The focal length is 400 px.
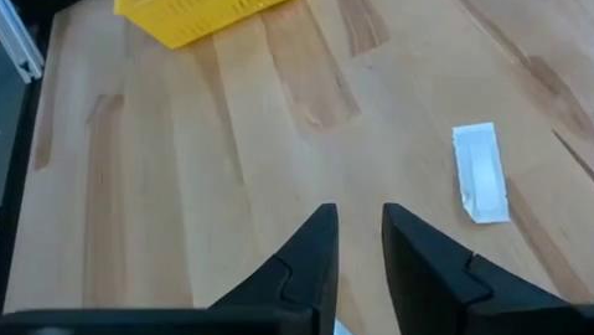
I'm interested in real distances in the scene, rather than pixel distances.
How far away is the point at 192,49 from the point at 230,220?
17.8 centimetres

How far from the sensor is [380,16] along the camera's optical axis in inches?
11.54

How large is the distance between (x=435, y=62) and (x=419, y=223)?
0.192 m

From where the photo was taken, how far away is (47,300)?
0.277 meters

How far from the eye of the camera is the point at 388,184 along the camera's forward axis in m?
0.226

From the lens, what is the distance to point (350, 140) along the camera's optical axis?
9.83 inches

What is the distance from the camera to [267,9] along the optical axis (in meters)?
0.348

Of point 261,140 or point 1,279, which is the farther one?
point 1,279

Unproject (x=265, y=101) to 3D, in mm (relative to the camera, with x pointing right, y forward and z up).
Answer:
(-22, 294, 48)

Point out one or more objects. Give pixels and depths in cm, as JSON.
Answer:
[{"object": "small pale strip", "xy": [479, 171], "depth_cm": 20.8}]

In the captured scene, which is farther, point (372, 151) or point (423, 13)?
point (423, 13)

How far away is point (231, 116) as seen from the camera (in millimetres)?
299

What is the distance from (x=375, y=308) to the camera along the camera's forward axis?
7.73 inches

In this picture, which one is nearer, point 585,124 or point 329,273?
point 329,273

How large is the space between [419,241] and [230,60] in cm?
28.2

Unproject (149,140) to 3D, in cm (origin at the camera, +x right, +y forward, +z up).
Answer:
(-11.2, 31.9, 2.1)

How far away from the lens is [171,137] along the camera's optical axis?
312 millimetres

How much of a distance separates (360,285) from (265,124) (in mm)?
130
